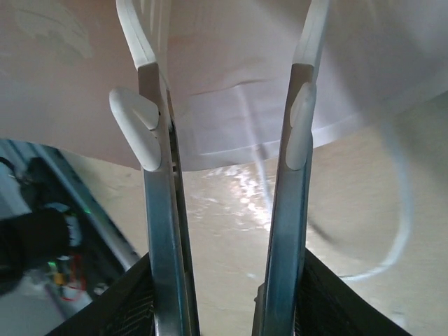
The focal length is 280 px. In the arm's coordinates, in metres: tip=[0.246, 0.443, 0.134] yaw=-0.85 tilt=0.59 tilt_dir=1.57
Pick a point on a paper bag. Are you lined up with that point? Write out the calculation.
Paper bag: at (231, 63)
Where the gripper would land: (228, 259)
Gap right in the picture: about -0.056 m
Gap up in the picture: about 0.100 m
Picture right, in the arm's axes = (cos(yaw), sin(yaw)) = (cos(-0.85), sin(-0.85)) = (0.660, -0.751)
Picture up, in the arm's axes = (-sin(yaw), cos(yaw)) = (0.751, 0.660)
Move = gap right * picture right + gap up * picture up = -0.056 * (0.660, -0.751) + 0.100 * (0.751, 0.660) = (0.038, 0.108) m
Target = tip + move = (0.246, 0.443) + (0.038, 0.108) = (0.284, 0.551) m
Length of the move = sqrt(0.038^2 + 0.108^2) = 0.114 m
Lined up (within 0.02 m)? 0.114 >= 0.02, so no
